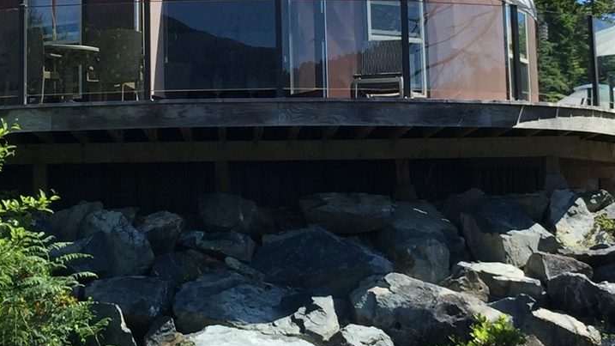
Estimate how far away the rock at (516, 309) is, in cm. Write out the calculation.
Opposite edges: (492, 302), (522, 328)
True span: about 32.2 cm
Apparent span = sqrt((522 - 492)^2 + (328 - 302)^2) = 40 px
Focal length: about 1030 px
Depth = focal length * true span / apparent span = 1030 * 32.2 / 40 = 829.1 cm
